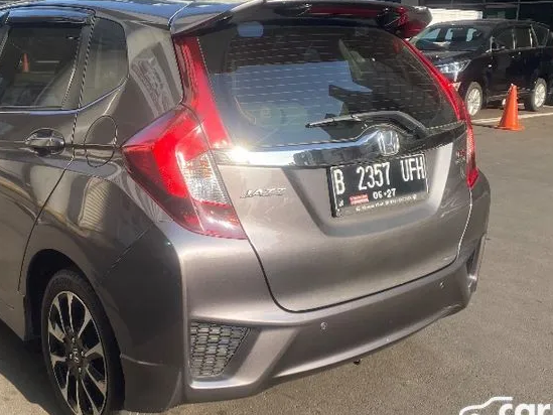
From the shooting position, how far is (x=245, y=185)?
217 cm

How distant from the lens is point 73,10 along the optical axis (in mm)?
2790

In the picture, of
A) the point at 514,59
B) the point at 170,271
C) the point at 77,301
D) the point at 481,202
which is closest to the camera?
the point at 170,271

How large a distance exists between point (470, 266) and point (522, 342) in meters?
0.85

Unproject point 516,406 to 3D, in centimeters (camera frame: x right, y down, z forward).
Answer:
(104, 87, 298)

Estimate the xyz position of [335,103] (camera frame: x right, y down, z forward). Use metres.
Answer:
(0.22, -0.40, 2.51)

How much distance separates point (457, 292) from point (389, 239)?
0.55 metres

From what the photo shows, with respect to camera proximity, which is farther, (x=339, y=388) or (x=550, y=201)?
(x=550, y=201)

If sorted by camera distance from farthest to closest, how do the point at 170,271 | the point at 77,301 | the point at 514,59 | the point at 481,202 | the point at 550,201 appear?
the point at 514,59 → the point at 550,201 → the point at 481,202 → the point at 77,301 → the point at 170,271

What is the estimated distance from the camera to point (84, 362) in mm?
2505

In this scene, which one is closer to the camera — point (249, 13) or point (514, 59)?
point (249, 13)

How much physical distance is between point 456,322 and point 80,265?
2.27 metres

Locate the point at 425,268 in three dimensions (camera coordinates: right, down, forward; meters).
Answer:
(0.58, 0.24, 2.65)

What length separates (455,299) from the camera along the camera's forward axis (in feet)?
9.34

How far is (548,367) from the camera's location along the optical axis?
3.32 meters

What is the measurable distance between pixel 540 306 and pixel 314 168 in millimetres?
2358

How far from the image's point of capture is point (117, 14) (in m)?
2.53

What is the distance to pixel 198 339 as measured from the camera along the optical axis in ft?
7.04

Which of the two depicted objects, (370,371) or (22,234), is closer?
(22,234)

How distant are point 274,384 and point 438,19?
14.1m

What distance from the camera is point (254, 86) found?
234 centimetres

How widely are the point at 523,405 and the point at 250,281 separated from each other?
1.56m

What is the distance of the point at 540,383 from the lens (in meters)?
3.16
